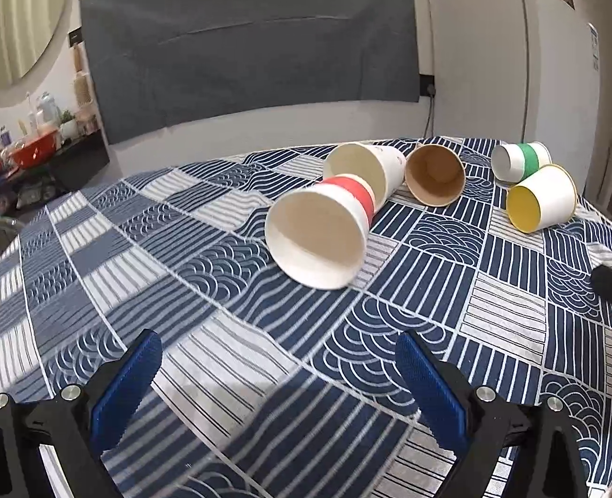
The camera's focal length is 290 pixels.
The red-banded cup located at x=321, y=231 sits 20 cm from the camera.
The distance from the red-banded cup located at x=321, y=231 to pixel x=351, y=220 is 3 cm.
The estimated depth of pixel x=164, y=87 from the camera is 76 cm.
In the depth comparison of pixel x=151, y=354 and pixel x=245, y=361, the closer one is pixel x=151, y=354.
